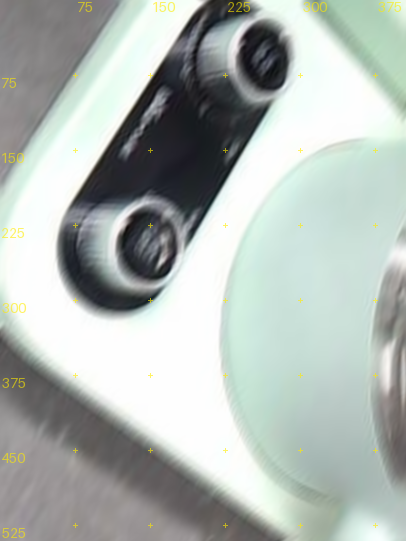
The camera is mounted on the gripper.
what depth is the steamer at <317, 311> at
0.328 m
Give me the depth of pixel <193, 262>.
0.357 m
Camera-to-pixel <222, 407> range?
0.370 m
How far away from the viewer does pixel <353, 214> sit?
0.334 m
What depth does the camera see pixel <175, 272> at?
0.330 m
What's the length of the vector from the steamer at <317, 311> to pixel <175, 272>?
0.051 m
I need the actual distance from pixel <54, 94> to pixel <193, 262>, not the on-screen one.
0.092 m
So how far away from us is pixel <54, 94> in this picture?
0.376 m
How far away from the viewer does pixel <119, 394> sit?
0.341 m
